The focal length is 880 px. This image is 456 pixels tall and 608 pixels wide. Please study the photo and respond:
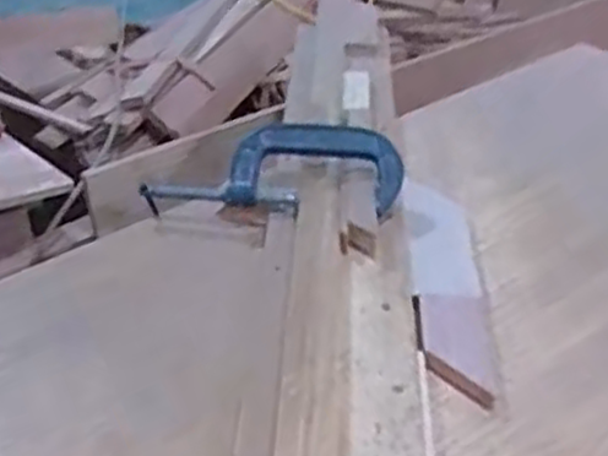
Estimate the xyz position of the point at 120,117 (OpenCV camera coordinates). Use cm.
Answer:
(-30.9, -18.8, 144.9)

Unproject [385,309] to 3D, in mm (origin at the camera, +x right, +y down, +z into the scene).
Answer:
(68, 70, 784)

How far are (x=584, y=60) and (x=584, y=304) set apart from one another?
65.9cm

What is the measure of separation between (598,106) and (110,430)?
0.846 metres

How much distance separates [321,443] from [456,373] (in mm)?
159

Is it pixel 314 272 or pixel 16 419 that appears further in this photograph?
pixel 314 272

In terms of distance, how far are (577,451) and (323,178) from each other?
377 mm

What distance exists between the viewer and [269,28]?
174.3 cm

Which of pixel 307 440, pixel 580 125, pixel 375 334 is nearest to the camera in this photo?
pixel 307 440

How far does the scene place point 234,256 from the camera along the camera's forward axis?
83.2 cm

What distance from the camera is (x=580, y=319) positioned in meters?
0.812

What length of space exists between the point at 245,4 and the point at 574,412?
53.28 inches

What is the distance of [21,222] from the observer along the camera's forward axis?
1.243 metres

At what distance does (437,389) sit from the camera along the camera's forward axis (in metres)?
0.724

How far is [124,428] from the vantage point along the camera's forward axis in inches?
26.17

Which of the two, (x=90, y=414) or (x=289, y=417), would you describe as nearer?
(x=289, y=417)

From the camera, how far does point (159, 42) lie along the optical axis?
6.104 feet

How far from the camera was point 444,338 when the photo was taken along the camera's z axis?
76.9cm

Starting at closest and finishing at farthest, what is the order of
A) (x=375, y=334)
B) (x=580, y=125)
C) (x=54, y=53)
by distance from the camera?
(x=375, y=334) < (x=580, y=125) < (x=54, y=53)

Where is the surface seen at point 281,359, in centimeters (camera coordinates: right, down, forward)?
(-1.9, 10.2, 69.0)

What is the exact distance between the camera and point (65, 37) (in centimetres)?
163.8

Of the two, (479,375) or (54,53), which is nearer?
(479,375)

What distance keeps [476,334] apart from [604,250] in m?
0.195
